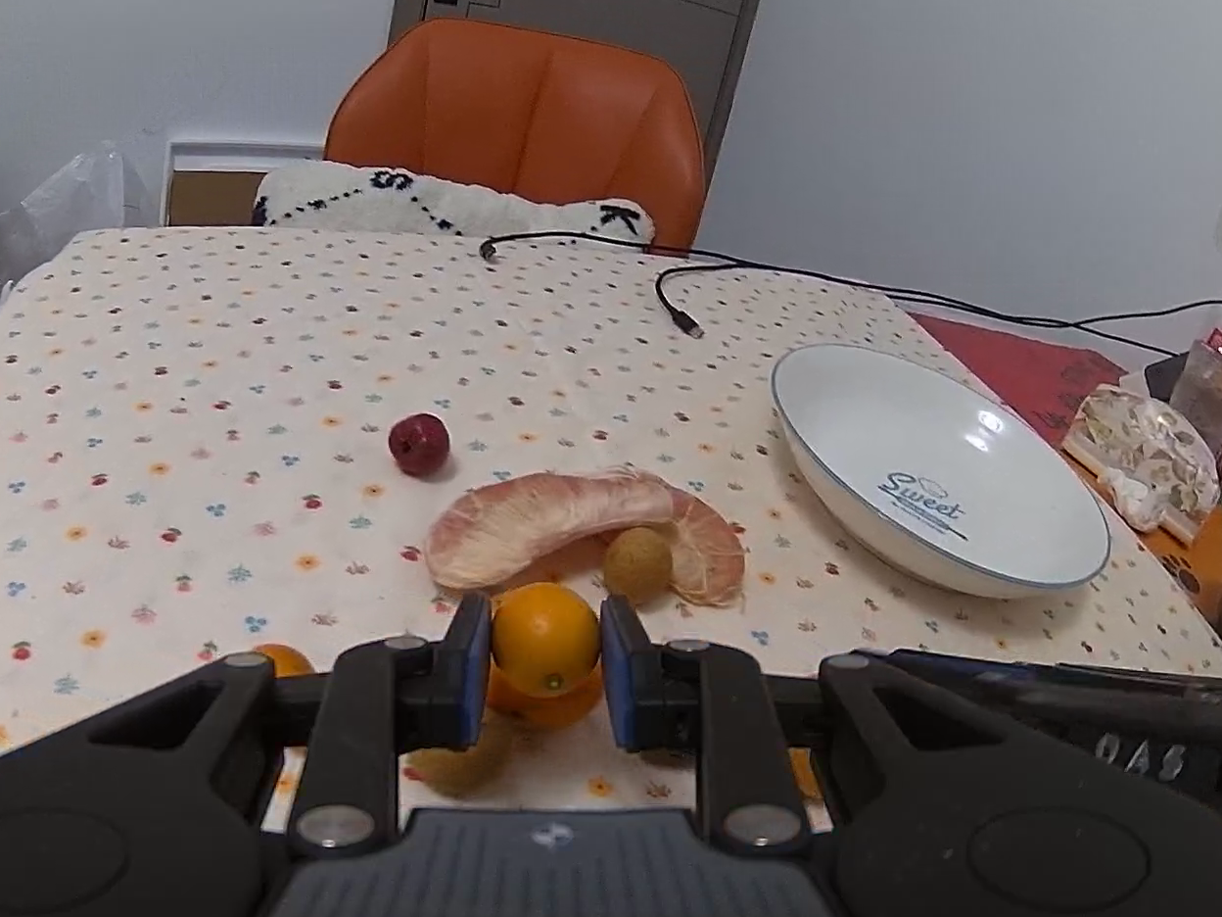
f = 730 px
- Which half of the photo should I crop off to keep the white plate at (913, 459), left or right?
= left
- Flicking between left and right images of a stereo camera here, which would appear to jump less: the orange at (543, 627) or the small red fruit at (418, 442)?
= the small red fruit
